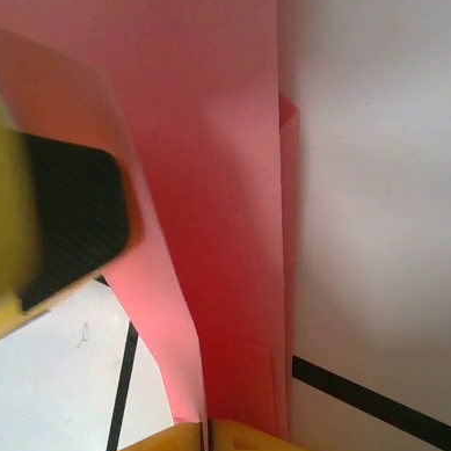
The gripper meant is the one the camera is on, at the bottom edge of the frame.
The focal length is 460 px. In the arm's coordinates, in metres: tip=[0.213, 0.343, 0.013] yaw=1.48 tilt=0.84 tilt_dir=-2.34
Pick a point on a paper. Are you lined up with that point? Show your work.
Paper: pixel (179, 73)
Where the gripper would land if lowered straight down: (222, 441)
Error right in the image ≈ 0.002 m
Error up in the image ≈ 0.073 m
Image right, in the arm's axes = (cos(yaw), sin(yaw)) = (cos(1.48), sin(1.48)) = (0.091, 0.996)
Image up, in the arm's axes = (-sin(yaw), cos(yaw)) = (-0.996, 0.091)
Move = error right · image right + error up · image up = 0.002 · (0.091, 0.996) + 0.073 · (-0.996, 0.091) = (-0.073, 0.009) m
Goal = tip + move = (0.213, 0.343) + (-0.073, 0.009) = (0.140, 0.352) m
Distance to move = √((-0.073)² + 0.009²) = 0.074 m
Lined up (within 0.02 m)? 0.074 ≥ 0.02, so no
